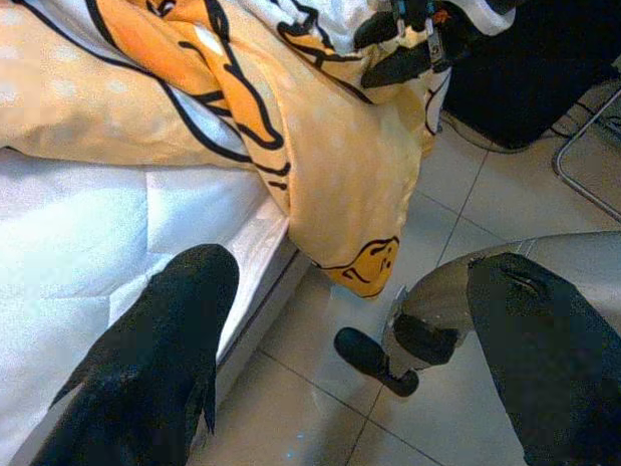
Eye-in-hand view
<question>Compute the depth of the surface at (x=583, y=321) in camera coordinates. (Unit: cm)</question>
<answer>6.9 centimeters</answer>
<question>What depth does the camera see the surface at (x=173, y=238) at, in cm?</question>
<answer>28.1 centimeters</answer>
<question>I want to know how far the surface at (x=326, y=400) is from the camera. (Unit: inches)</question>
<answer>30.9 inches</answer>
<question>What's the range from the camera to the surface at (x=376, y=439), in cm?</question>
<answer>77.1 centimeters</answer>
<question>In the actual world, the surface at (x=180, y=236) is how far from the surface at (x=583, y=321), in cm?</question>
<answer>25.6 centimeters</answer>
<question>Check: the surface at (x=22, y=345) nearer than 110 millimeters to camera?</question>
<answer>no</answer>
